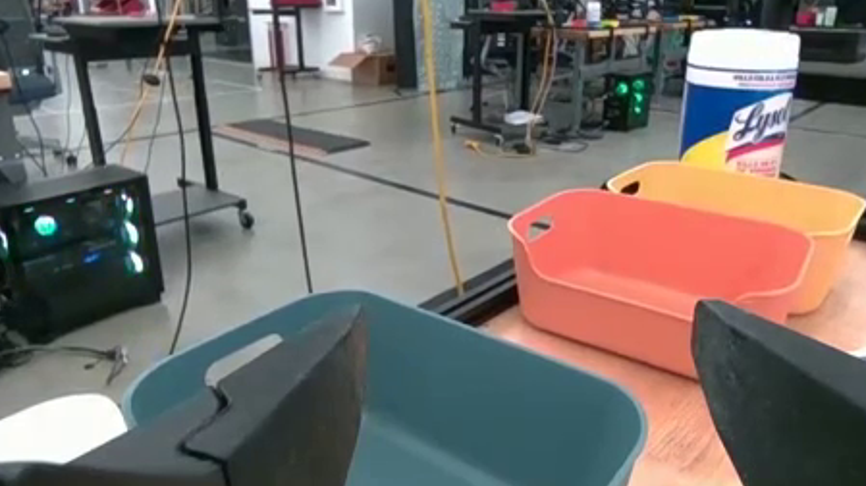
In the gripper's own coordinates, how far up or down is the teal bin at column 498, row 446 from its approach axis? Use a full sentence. The up/down offset of the teal bin at column 498, row 446 from the tool axis, in the gripper's frame, is 16.6 cm down.
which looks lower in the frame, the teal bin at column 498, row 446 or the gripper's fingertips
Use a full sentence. The teal bin at column 498, row 446 is lower in the frame.
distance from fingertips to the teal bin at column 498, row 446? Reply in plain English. Straight-line range from the fingertips to the teal bin at column 498, row 446: 23.3 cm.
